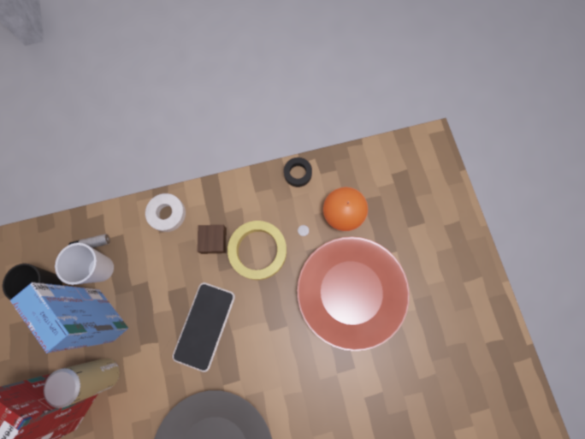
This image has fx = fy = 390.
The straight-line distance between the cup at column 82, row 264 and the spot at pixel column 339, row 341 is 0.487 m.
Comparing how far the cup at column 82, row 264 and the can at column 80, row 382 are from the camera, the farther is the cup.
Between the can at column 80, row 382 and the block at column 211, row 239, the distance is 0.295 m.
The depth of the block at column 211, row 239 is 0.708 m.
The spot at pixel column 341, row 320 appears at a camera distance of 0.695 m.
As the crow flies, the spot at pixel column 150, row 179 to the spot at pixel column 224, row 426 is 1.313 m.
